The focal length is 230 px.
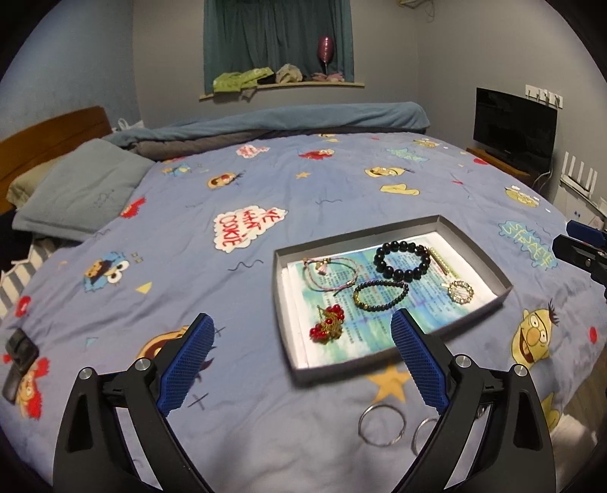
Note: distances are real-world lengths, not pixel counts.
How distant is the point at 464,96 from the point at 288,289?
2150 mm

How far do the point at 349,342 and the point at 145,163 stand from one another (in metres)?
1.15

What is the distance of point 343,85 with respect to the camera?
188.7 cm

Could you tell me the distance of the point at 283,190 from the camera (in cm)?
56.1

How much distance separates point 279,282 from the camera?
1.011 ft

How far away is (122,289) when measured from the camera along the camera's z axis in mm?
314

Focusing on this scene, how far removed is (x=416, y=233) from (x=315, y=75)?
2.58m

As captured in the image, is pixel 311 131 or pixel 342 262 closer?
pixel 342 262

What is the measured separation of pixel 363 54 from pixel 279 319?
100.75 inches

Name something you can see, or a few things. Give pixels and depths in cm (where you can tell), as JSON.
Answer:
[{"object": "small dark bead bracelet", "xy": [380, 296]}, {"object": "folded duvet", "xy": [304, 118], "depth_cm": 106.4}, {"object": "large black bead bracelet", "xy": [402, 261]}, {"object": "gold bar clip", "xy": [440, 262], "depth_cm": 31.2}, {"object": "bed cover", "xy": [190, 284], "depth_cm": 32.7}, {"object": "round gold brooch", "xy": [460, 292], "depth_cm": 26.4}]

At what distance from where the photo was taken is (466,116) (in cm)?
135.3

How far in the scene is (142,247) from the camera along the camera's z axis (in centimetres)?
40.2

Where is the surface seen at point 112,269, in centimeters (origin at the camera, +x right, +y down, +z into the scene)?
(-38.1, 3.8, 34.9)

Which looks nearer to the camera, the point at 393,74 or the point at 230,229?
the point at 230,229

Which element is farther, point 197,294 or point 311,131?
point 311,131

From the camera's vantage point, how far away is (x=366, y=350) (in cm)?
22.9

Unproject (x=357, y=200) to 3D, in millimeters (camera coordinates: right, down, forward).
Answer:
(117, -110, 491)

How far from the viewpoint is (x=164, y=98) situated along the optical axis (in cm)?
158.6
